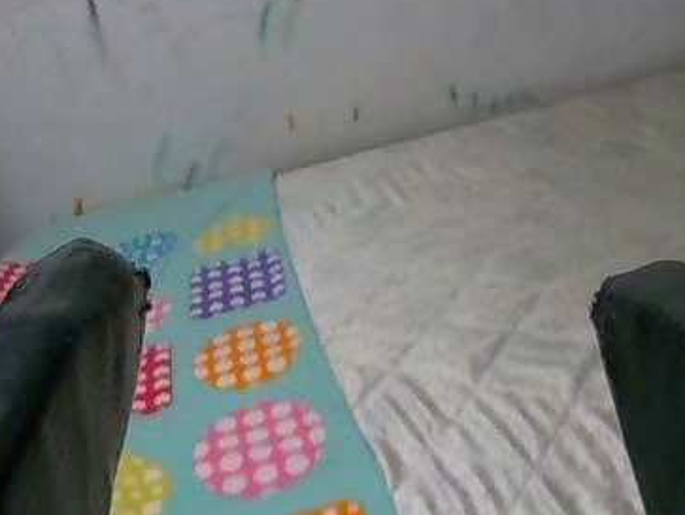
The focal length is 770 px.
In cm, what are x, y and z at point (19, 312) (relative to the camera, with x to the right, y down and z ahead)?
(-3.3, 0.6, 7.6)

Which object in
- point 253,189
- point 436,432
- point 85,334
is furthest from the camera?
point 253,189

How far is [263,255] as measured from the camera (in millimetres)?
1077

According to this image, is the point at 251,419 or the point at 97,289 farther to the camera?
the point at 251,419

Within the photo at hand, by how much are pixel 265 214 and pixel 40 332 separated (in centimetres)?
113.6

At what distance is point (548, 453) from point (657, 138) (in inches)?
27.69

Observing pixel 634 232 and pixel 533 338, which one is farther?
pixel 634 232

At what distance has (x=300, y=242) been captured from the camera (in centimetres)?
110.2

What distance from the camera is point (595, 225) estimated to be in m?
0.980

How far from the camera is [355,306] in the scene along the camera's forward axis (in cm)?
92.3

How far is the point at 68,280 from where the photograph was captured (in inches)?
3.31

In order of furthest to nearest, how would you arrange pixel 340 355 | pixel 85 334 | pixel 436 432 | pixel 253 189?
pixel 253 189
pixel 340 355
pixel 436 432
pixel 85 334

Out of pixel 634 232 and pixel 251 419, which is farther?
pixel 634 232

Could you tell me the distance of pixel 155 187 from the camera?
4.497 feet

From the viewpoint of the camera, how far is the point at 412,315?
2.896 ft

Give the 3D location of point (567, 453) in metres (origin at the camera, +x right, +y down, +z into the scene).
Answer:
(0.187, 0.164, 0.647)

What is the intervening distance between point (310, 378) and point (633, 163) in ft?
2.003

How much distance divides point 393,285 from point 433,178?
0.325m

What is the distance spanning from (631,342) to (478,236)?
3.066 ft

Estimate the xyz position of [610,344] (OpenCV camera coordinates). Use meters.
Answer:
(0.035, 0.011, 0.100)

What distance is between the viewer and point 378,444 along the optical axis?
2.314 ft

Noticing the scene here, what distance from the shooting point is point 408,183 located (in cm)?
121.6

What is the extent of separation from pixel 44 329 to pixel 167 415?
759 millimetres
